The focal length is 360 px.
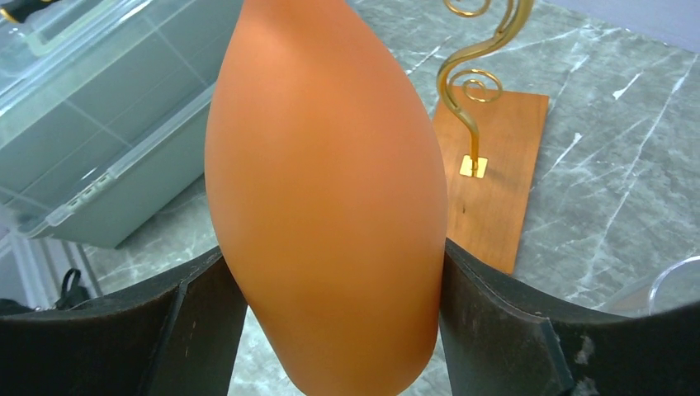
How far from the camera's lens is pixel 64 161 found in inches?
14.68

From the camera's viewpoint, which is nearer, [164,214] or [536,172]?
[536,172]

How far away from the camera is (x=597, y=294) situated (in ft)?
1.06

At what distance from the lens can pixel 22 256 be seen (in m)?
0.53

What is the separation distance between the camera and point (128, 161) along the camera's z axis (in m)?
0.40

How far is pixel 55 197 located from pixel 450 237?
427 millimetres

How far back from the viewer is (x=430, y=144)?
92 millimetres

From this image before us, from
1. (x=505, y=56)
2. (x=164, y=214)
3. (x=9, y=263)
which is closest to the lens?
(x=505, y=56)

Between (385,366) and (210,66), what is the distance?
1.308ft

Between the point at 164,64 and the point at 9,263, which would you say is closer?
the point at 164,64

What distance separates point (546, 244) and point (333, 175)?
34.2 centimetres

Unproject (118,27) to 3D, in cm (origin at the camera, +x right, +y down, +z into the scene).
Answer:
(-22.9, -16.2, 34.0)

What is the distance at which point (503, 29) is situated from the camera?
8.62 inches

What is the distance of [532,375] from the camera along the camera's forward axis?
2.48 inches

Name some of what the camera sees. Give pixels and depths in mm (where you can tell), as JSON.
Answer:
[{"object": "gold rack", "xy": [473, 167], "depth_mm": 385}, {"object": "orange wine glass", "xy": [330, 206]}, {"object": "desk", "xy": [615, 157], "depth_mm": 372}]

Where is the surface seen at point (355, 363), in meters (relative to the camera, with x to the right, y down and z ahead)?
(0.000, 0.047, 0.100)

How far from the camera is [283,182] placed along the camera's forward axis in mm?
77

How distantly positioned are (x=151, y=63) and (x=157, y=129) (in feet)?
0.25
